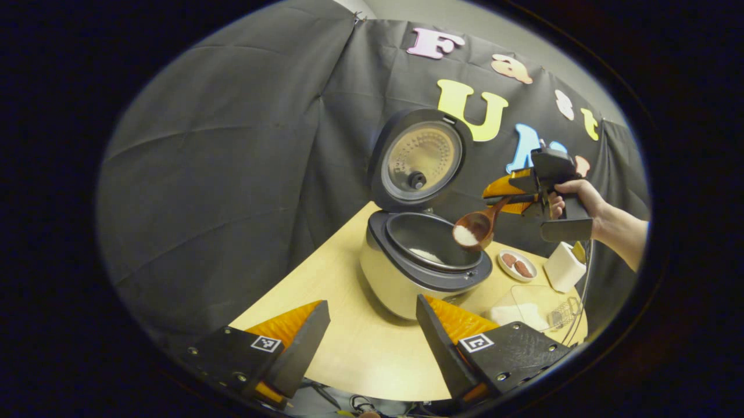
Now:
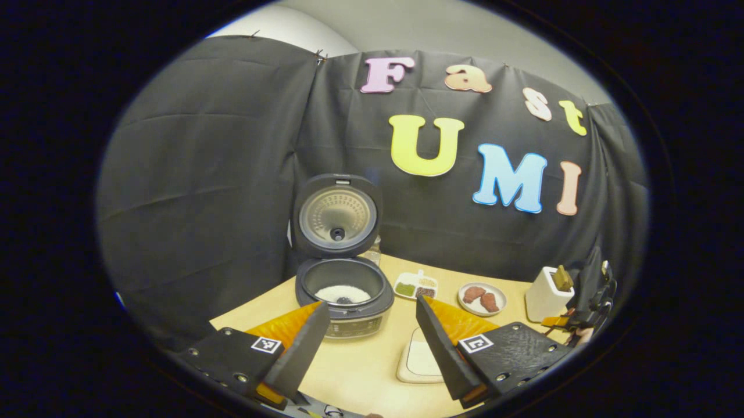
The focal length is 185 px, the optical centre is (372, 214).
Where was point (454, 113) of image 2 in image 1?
[498, 92]
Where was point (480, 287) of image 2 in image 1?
[511, 254]
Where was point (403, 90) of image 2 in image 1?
[451, 61]
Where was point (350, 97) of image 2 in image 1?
[395, 54]
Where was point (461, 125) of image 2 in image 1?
[506, 103]
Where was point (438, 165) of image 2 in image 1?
[483, 132]
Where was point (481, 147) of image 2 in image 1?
[518, 126]
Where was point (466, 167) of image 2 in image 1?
[503, 140]
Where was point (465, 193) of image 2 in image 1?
[499, 163]
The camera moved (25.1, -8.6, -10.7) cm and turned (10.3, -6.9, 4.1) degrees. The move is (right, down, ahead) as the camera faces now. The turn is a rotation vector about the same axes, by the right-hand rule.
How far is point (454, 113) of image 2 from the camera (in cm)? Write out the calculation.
Match in image 1: (498, 92)
Lens distortion: too large to triangulate
Depth by eye ≈ 67.9 cm
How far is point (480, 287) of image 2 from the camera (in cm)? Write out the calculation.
Match in image 1: (511, 254)
Lens distortion: too large to triangulate
Depth by eye ≈ 62.5 cm
